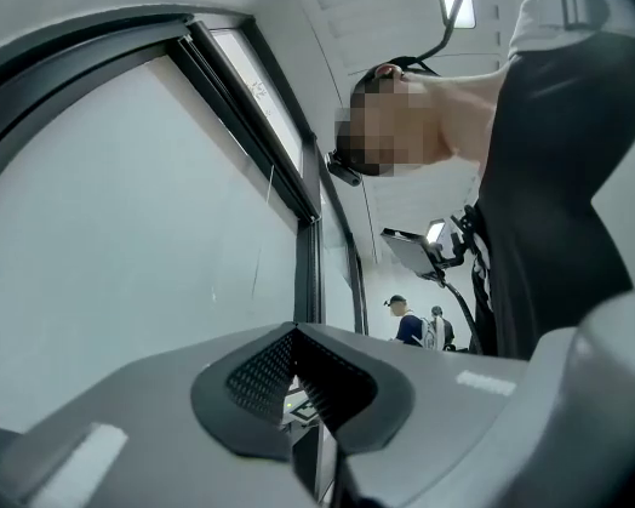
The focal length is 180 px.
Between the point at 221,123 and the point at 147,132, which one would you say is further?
the point at 221,123

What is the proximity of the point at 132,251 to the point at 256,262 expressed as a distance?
0.332 m

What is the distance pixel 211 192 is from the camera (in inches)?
14.25

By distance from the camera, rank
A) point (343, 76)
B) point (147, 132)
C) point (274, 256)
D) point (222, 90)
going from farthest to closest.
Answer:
point (343, 76)
point (274, 256)
point (222, 90)
point (147, 132)

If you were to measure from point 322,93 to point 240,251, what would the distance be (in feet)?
4.303

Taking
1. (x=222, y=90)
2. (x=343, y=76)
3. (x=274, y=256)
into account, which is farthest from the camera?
(x=343, y=76)

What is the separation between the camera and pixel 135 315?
190mm

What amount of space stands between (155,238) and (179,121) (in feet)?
0.860

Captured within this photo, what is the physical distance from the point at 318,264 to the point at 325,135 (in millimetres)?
1152

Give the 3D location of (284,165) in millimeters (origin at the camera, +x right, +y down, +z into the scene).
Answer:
(-107, -294, 556)

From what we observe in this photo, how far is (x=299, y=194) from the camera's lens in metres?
0.696

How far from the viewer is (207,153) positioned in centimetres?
34.9

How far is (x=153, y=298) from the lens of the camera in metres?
0.222

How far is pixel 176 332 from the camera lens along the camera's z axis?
25.5 cm

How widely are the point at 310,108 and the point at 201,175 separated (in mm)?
1233

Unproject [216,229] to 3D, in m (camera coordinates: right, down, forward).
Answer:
(-0.228, -0.053, 0.372)

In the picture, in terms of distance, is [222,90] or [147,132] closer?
[147,132]

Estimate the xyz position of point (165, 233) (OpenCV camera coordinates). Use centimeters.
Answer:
(-26.1, -3.2, 25.2)

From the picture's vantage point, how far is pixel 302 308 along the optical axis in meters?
0.700

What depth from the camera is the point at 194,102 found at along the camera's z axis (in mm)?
295

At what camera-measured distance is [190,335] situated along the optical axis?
0.926 feet

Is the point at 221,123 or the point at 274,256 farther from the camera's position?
the point at 274,256

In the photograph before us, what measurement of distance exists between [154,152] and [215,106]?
239 millimetres
